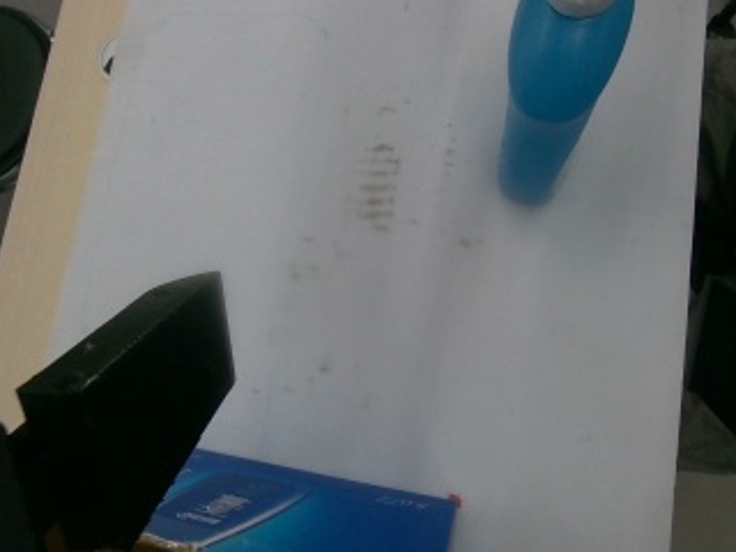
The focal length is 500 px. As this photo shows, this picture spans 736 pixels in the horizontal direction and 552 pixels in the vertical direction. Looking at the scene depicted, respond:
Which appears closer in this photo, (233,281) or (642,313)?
(642,313)

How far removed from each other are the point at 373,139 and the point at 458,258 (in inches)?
4.76

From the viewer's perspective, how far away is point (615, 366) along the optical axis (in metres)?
0.339

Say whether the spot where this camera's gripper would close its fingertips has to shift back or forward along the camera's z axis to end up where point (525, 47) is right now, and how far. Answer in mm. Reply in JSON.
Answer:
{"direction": "forward", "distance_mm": 112}

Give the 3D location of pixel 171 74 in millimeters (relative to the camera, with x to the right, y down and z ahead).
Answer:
(-174, -180, 456)

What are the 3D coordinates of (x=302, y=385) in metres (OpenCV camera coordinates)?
(-0.049, 0.084, 0.386)

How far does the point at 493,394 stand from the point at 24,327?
0.412 meters

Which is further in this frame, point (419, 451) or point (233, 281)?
point (233, 281)

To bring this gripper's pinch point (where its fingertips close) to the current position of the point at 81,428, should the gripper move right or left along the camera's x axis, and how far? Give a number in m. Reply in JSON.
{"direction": "left", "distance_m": 0.054}

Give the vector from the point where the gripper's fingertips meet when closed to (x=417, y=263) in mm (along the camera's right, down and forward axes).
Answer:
(19, -16, 270)

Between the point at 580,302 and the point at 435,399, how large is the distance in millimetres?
127

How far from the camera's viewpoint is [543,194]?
0.344 m

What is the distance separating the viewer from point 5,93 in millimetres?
810

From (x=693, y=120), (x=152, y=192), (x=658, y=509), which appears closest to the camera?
(x=658, y=509)

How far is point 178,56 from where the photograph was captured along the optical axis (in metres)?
0.458

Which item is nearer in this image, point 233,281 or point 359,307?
point 359,307

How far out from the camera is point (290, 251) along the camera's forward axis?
405 millimetres

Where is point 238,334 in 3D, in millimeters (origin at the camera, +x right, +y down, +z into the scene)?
(-102, 47, 404)

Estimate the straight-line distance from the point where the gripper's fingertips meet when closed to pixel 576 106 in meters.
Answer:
0.163

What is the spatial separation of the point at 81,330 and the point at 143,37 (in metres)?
0.268

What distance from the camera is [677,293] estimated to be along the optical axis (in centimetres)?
33.7

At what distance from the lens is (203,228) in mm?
425

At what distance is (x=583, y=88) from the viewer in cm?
21.9

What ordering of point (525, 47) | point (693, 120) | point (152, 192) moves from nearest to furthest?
point (525, 47), point (693, 120), point (152, 192)

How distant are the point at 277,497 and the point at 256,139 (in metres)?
0.281

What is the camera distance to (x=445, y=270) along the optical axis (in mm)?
376

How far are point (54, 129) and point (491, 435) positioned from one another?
0.485 metres
